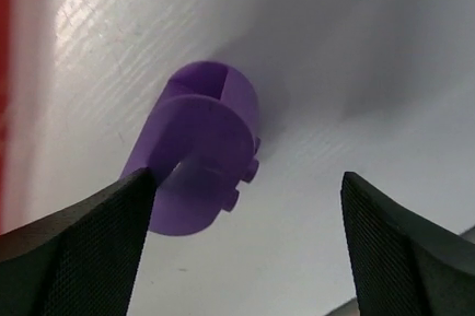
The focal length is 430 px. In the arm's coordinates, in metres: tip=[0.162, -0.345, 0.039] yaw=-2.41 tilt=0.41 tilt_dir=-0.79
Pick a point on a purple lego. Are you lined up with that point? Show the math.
Purple lego: at (200, 147)
Going straight down, the gripper lands at: (245, 177)
Gap right in the image ≈ -0.014 m
Gap up in the image ≈ 0.013 m
Image right, in the arm's axes = (cos(yaw), sin(yaw)) = (cos(-2.41), sin(-2.41)) = (-0.744, -0.668)
Image up, in the arm's axes = (-sin(yaw), cos(yaw)) = (0.668, -0.744)
Move = gap right × image right + gap up × image up = -0.014 × (-0.744, -0.668) + 0.013 × (0.668, -0.744) = (0.019, 0.000) m
New position = tip + move = (0.162, -0.345) + (0.019, 0.000) = (0.181, -0.345) m
Length of the move = √(0.019² + 0.000²) = 0.019 m
Lined up (within 0.02 m)? 0.019 < 0.02, so yes
